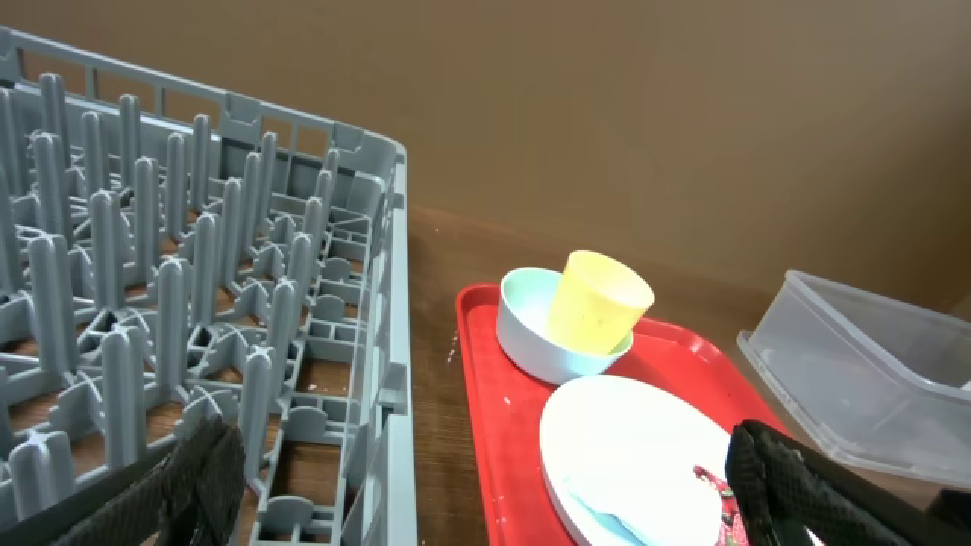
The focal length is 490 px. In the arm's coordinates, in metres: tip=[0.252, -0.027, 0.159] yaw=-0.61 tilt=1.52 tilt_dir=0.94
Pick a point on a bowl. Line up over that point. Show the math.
Bowl: pixel (543, 358)
Going straight down, the gripper lands: below the image
Offset right in the image ≈ 0.097 m
Offset up in the image ≈ 0.231 m
Image right, in the arm's axes = (cos(yaw), sin(yaw)) = (cos(-0.61), sin(-0.61)) = (0.820, -0.573)
Image up, in the arm's axes = (-sin(yaw), cos(yaw)) = (0.573, 0.820)
Move = offset right × image right + offset up × image up = 0.097 × (0.820, -0.573) + 0.231 × (0.573, 0.820) = (0.212, 0.134) m
Goal = tip + move = (0.252, -0.027) + (0.212, 0.134) = (0.464, 0.107) m
Length of the move = √(0.212² + 0.134²) = 0.251 m
Lined up to begin with (within 0.02 m)? 0.251 ≥ 0.02, so no
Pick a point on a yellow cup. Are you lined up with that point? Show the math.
Yellow cup: pixel (604, 296)
Going straight down, the gripper lands: below the image
Offset right in the image ≈ 0.122 m
Offset up in the image ≈ 0.245 m
Image right, in the arm's axes = (cos(yaw), sin(yaw)) = (cos(-0.61), sin(-0.61)) = (0.820, -0.573)
Image up, in the arm's axes = (-sin(yaw), cos(yaw)) = (0.573, 0.820)
Move = offset right × image right + offset up × image up = 0.122 × (0.820, -0.573) + 0.245 × (0.573, 0.820) = (0.240, 0.131) m
Goal = tip + move = (0.252, -0.027) + (0.240, 0.131) = (0.492, 0.104) m
Length of the move = √(0.240² + 0.131²) = 0.273 m
Lined up (within 0.02 m)? 0.273 ≥ 0.02, so no
